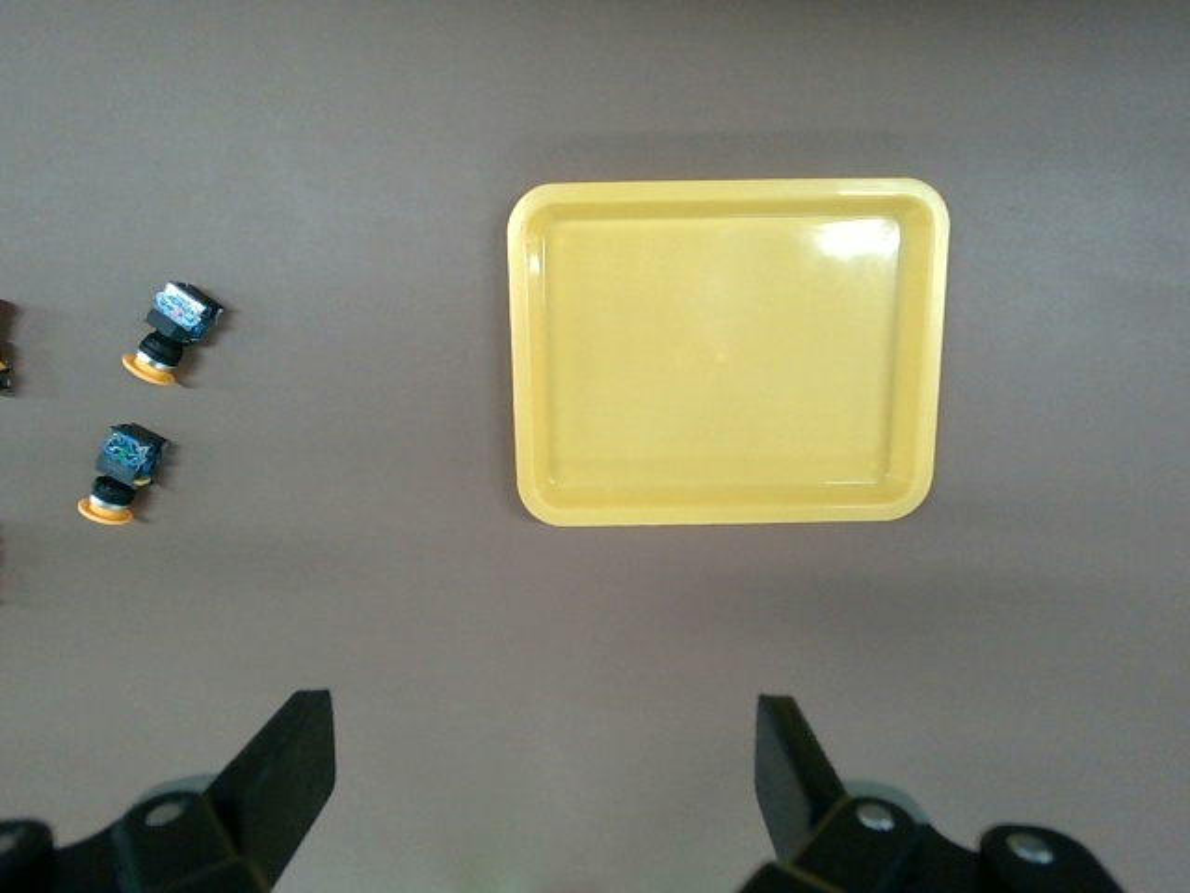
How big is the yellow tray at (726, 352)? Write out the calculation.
True size ≈ 33.5 cm
Opposite edges: (511, 355), (941, 348)
Size in the image = √((941 - 511)² + (355 - 348)²) = 430 px
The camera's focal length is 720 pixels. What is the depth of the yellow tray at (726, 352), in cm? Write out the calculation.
Depth = focal length × true size / size in the image = 720 × 33.5 / 430 = 56.1 cm
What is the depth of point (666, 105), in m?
0.55
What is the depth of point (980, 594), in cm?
61.6
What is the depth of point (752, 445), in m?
0.60
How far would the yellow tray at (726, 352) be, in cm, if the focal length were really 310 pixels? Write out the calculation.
Depth = focal length × true size / size in the image = 310 × 33.5 / 430 = 24.2 cm
